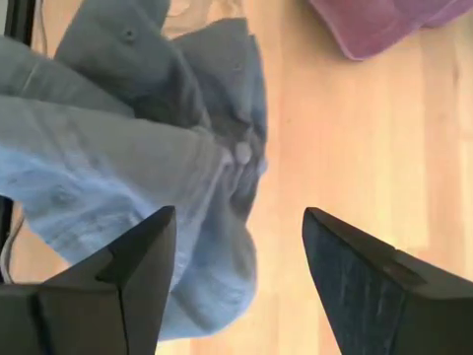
Sideways and up-down adjustment to point the claw at the grey hat at column 111, row 148 in inches?
Answer: 2.2 to the left, 0.7 up
What depth does the camera see the grey hat at column 111, row 148 at in inches? Digits only.
Answer: 5.6
